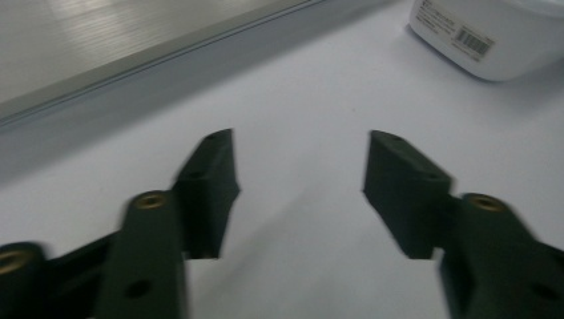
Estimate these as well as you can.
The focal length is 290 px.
[request] Locate the white container with one point.
[reply] (494,32)
[request] Please give distance of point (108,198) from point (198,140). Tell me briefly.
[reply] Somewhere around 0.06m.
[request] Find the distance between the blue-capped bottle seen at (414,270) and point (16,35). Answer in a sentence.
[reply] I can't answer that: there isn't a blue-capped bottle in the photo.
[request] Is it the case that point (152,55) lies farther from the camera than point (1,116)? True or false?
[reply] true
